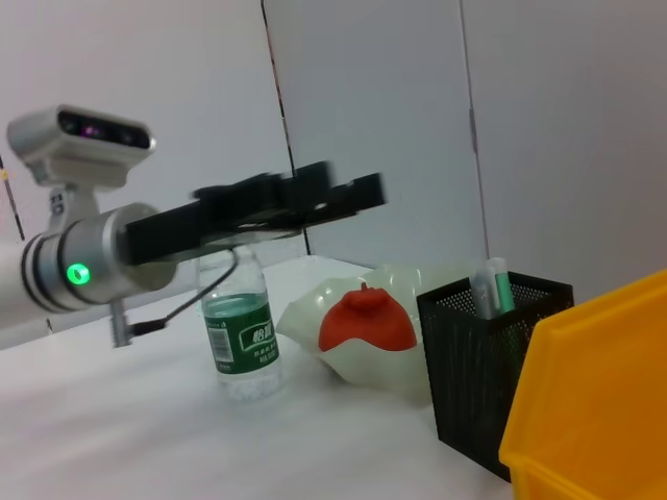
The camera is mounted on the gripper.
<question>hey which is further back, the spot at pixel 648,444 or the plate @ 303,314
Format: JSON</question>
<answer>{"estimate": "plate @ 303,314"}</answer>
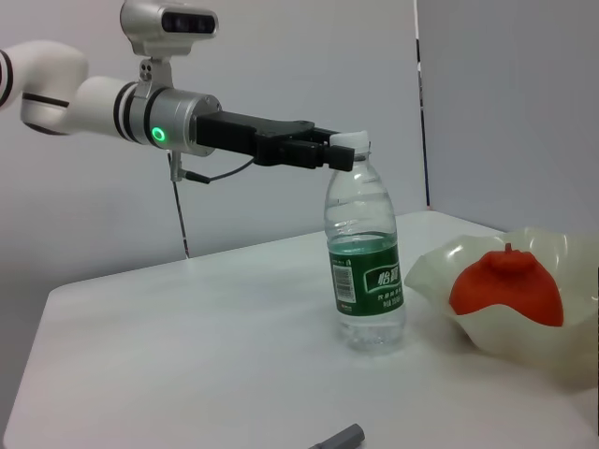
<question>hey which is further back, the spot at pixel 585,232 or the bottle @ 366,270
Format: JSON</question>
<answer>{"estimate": "spot at pixel 585,232"}</answer>
